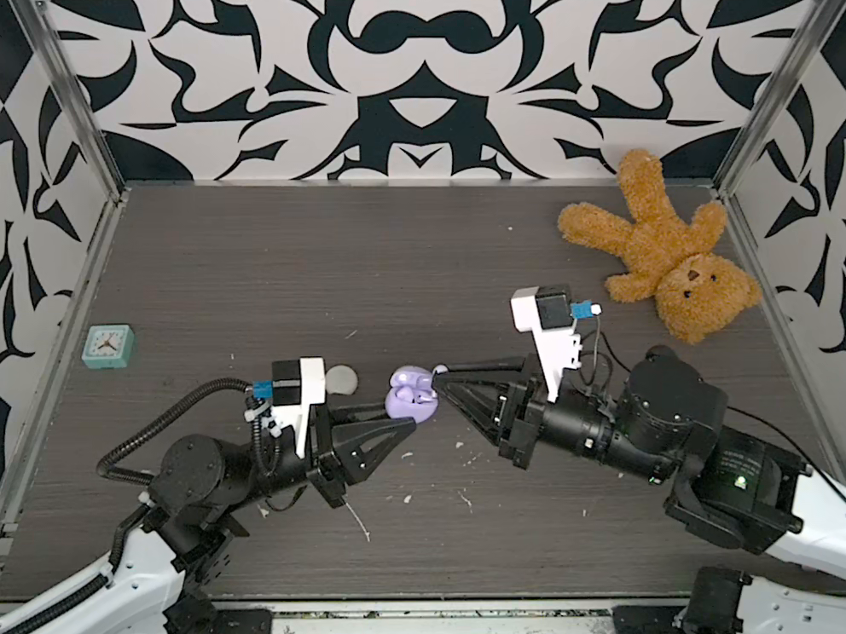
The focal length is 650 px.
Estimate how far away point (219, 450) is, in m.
0.547
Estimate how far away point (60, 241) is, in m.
1.123
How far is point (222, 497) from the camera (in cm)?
54.1
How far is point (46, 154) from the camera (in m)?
1.062
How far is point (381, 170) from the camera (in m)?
1.278
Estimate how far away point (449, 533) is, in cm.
84.3
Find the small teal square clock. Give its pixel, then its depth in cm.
(111, 345), 99.0 cm
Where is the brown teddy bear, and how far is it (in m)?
(700, 295), 0.981 m
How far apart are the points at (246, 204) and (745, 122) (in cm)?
93.5
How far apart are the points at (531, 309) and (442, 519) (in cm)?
44.6
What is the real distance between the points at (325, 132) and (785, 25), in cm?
77.9
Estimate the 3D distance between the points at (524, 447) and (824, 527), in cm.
21.7
